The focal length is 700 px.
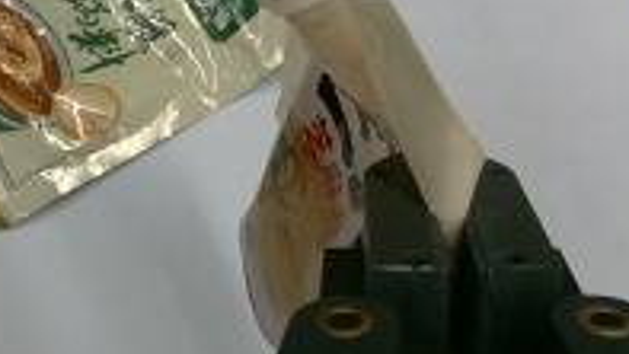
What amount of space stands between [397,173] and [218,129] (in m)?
0.25

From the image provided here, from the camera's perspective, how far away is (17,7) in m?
0.32

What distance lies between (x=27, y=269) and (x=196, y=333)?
77mm

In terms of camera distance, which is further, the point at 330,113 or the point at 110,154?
the point at 110,154

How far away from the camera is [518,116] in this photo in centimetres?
37.3

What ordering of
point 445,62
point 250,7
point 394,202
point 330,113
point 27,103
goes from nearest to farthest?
point 394,202 < point 330,113 < point 27,103 < point 250,7 < point 445,62

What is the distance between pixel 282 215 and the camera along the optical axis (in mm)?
168

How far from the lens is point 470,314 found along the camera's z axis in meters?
0.08

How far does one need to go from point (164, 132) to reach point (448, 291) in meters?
0.27

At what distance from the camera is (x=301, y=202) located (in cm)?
15.7

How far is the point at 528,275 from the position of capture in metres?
0.08

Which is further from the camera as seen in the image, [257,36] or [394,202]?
[257,36]

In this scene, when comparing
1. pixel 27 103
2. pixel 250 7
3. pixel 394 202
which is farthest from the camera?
pixel 250 7

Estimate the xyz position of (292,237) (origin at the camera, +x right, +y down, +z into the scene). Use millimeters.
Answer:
(-5, 14, 166)

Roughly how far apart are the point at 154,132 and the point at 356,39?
0.25 m

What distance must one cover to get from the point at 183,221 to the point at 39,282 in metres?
0.07

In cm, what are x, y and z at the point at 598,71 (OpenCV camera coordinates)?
(16.6, -6.1, 39.0)

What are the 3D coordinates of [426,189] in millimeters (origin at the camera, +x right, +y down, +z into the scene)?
(15, 2, 93)

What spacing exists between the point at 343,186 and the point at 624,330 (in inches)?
2.65

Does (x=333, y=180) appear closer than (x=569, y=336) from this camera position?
No

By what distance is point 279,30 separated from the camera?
0.34 metres

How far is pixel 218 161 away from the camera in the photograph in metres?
0.34

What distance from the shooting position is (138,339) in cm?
30.9
